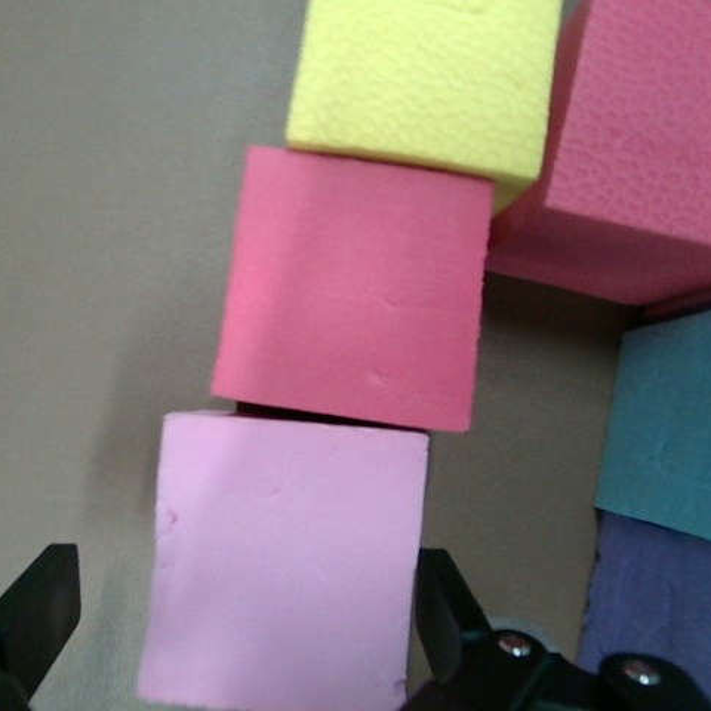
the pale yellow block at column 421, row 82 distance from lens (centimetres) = 12.9
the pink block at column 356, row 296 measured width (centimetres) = 5.7
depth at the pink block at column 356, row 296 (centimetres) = 13.0
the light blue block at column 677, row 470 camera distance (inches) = 5.9
